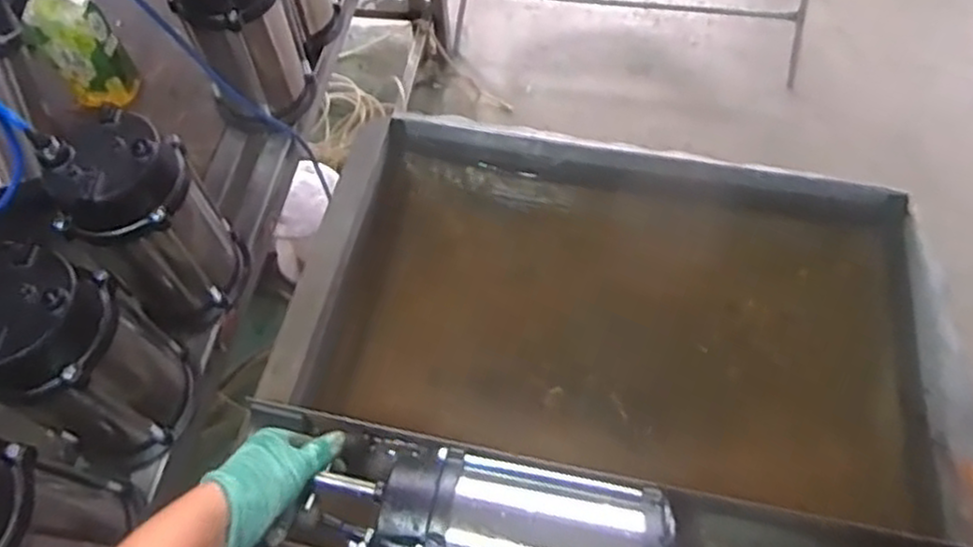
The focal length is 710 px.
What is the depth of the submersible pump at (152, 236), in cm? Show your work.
Endpoints: (78, 114), (206, 326)
True size ≈ 26.7 cm
Size in the image = √((206 - 78)² + (326 - 114)²) = 248 px
Depth = focal length · true size / size in the image = 710 · 26.7 / 248 = 76.4 cm
